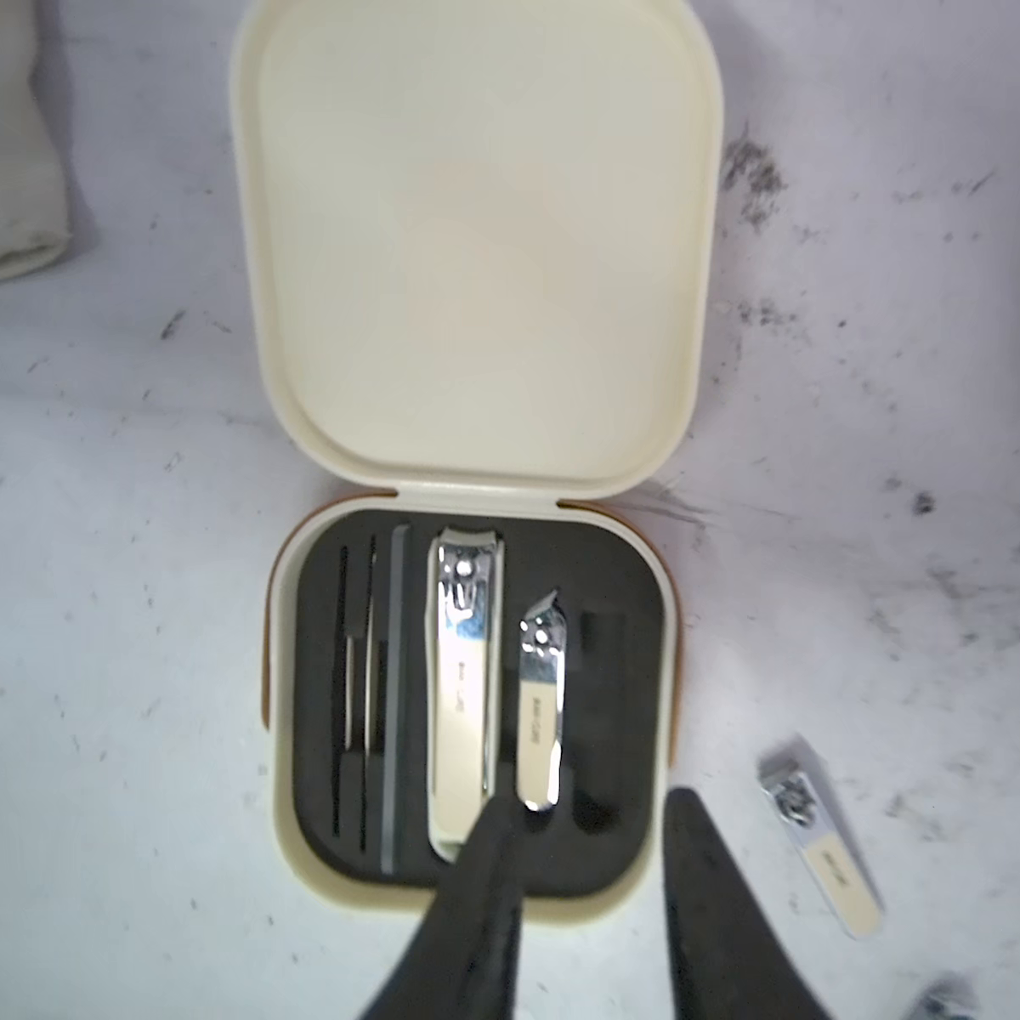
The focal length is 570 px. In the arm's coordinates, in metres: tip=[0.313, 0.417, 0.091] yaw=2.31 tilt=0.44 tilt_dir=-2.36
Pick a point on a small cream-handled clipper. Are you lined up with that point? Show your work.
Small cream-handled clipper: pixel (543, 628)
Spot straight below the gripper: (596, 695)
Offset right in the image ~ -0.014 m
Offset up in the image ~ 0.017 m
Image right, in the arm's axes = (cos(yaw), sin(yaw)) = (cos(2.31), sin(2.31)) = (-0.674, 0.739)
Image up, in the arm's axes = (-sin(yaw), cos(yaw)) = (-0.739, -0.674)
Move = offset right * image right + offset up * image up = -0.014 * (-0.674, 0.739) + 0.017 * (-0.739, -0.674) = (-0.003, -0.022) m
Target = tip + move = (0.313, 0.417) + (-0.003, -0.022) = (0.310, 0.395) m
Distance to move = sqrt((-0.003)**2 + (-0.022)**2) = 0.022 m
Lined up (within 0.02 m)? 0.022 >= 0.02, so no
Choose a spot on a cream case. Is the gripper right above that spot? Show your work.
Cream case: pixel (481, 150)
Spot straight below the gripper: (596, 695)
Offset right in the image ~ -0.026 m
Offset up in the image ~ 0.125 m
Image right, in the arm's axes = (cos(yaw), sin(yaw)) = (cos(2.31), sin(2.31)) = (-0.674, 0.739)
Image up, in the arm's axes = (-sin(yaw), cos(yaw)) = (-0.739, -0.674)
Move = offset right * image right + offset up * image up = -0.026 * (-0.674, 0.739) + 0.125 * (-0.739, -0.674) = (-0.075, -0.103) m
Target = tip + move = (0.313, 0.417) + (-0.075, -0.103) = (0.238, 0.314) m
Distance to move = sqrt((-0.075)**2 + (-0.103)**2) = 0.127 m
Lined up (within 0.02 m)? 0.127 >= 0.02, so no
